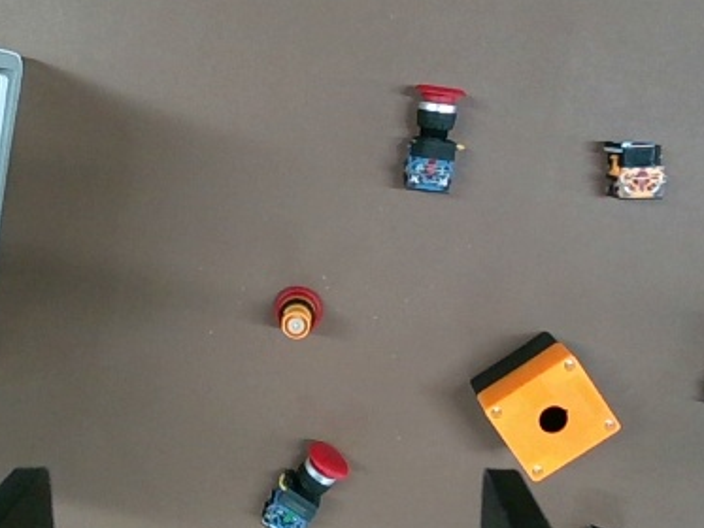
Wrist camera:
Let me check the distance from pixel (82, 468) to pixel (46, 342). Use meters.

The distance is about 0.11 m.

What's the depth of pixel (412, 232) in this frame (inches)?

Somewhere near 23 in.

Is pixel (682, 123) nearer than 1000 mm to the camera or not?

Yes

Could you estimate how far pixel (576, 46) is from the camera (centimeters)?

Somewhere near 56 cm.

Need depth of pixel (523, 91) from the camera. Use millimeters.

562 mm from the camera.

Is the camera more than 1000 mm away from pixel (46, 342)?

No

